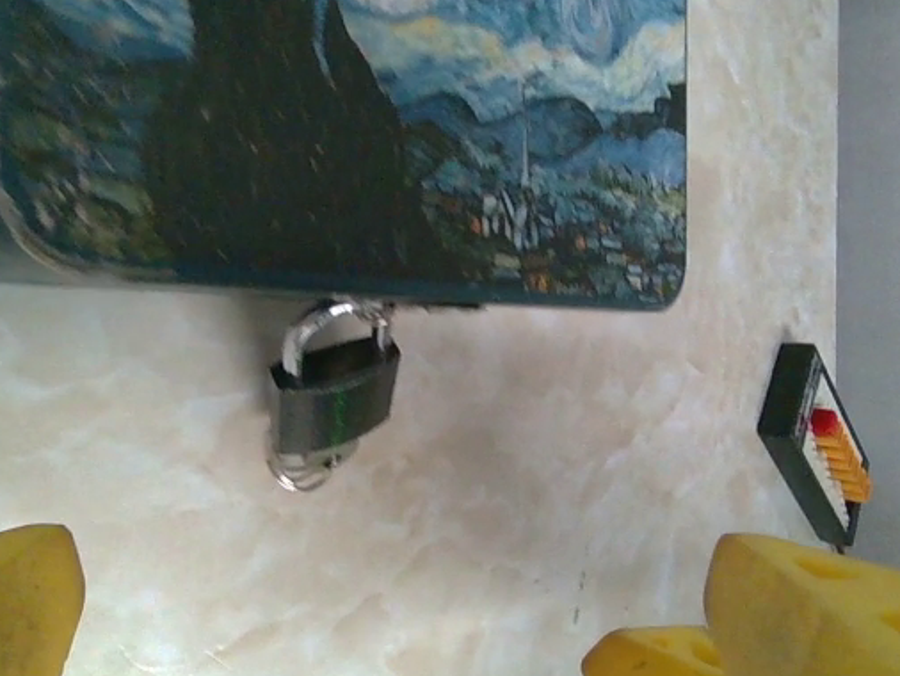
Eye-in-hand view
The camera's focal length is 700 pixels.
what's the side-to-side gap from the fingers to the padlock
Use a full sentence. Answer: Relative to the jaws, the side-to-side position of the padlock is 1.4 cm to the left.
How far does the hand have to reach forward to get level with the padlock? Use a full sentence. Answer: The approach-axis offset between the TCP and the padlock is 6.8 cm.
